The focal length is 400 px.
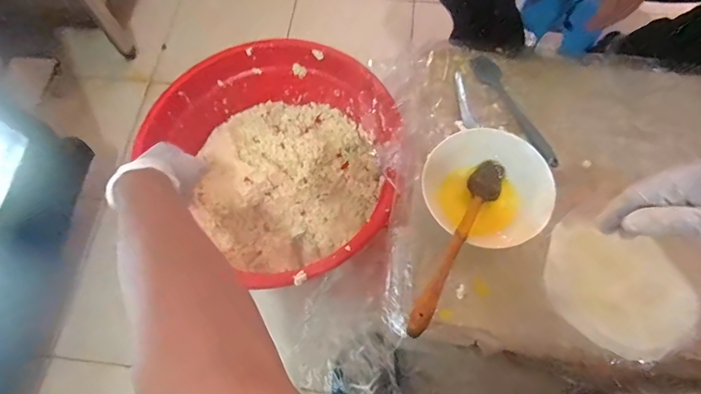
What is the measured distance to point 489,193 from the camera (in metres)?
0.51

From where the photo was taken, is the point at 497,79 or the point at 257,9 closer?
the point at 497,79

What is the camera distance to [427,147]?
0.57m

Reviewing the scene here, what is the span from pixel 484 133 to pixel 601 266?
0.22m

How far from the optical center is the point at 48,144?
66.3cm

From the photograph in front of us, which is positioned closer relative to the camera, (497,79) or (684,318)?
(684,318)

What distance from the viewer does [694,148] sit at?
543 millimetres

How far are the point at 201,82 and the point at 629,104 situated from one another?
26.88 inches

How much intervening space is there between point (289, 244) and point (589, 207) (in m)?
0.49

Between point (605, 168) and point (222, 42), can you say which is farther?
point (222, 42)

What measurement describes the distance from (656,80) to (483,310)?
424mm

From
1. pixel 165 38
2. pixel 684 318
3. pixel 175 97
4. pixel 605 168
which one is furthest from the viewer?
pixel 165 38

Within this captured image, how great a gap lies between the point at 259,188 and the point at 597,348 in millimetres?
547

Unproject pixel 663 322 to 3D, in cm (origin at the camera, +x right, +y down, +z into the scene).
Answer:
(36.6, 14.7, 46.4)

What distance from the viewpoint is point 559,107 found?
0.56 meters

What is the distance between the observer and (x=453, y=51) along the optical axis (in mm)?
611

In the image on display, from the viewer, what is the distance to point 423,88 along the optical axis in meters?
0.58

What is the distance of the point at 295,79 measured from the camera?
0.76 metres

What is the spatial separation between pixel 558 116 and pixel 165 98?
2.045 ft

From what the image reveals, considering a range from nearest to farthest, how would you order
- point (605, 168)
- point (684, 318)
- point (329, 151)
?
point (684, 318) < point (605, 168) < point (329, 151)

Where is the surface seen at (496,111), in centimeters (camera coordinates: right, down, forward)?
(21.0, -12.3, 57.1)

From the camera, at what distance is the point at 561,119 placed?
1.837 feet

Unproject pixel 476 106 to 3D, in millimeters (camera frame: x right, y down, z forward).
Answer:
(186, -134, 585)
